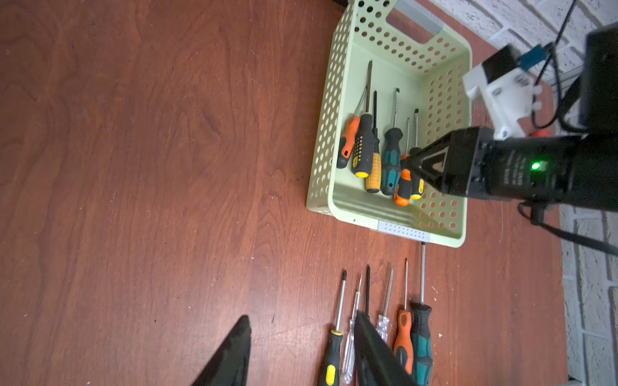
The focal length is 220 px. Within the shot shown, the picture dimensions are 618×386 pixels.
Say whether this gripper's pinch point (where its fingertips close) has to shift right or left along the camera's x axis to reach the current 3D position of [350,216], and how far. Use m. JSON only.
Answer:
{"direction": "right", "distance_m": 0.047}

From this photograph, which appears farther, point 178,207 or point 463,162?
point 178,207

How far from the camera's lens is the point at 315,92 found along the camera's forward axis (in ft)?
1.060

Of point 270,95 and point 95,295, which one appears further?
point 270,95

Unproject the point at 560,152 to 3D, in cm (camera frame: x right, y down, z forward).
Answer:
(20.9, -3.3, 17.7)

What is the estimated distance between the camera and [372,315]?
319mm

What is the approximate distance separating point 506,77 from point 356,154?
0.575ft

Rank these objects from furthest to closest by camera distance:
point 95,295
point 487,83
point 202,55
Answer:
point 202,55 > point 487,83 > point 95,295

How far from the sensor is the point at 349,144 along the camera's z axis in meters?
0.309

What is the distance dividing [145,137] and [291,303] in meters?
0.251

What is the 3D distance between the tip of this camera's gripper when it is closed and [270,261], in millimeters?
186

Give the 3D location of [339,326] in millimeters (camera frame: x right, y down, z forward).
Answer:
(48, 170, 299)

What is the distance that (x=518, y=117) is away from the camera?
225 millimetres

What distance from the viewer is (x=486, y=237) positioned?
0.437 metres

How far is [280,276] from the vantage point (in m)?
0.276

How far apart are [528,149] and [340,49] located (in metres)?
0.230

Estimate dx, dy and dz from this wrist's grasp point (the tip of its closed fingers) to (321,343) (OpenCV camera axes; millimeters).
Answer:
(21, 134, 192)

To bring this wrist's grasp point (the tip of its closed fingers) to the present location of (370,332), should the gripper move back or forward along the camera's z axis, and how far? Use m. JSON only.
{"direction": "back", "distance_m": 0.017}

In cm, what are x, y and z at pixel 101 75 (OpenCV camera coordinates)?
(-21.8, -12.1, 23.1)

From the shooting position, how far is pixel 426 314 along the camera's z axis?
32.8cm

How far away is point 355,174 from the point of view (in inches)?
12.59

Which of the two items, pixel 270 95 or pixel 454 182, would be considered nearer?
pixel 454 182

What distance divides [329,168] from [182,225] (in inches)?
6.86

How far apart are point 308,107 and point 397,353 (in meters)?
0.360

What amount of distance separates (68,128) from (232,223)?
182 mm

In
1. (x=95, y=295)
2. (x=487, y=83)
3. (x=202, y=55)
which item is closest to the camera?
(x=95, y=295)

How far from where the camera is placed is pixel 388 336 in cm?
32.7
